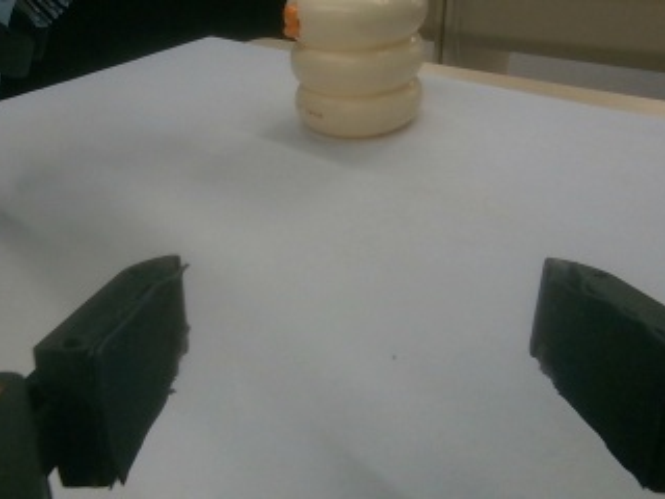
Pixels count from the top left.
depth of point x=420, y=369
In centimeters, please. 19
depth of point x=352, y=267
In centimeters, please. 24
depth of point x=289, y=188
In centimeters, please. 30
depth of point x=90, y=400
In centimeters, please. 6
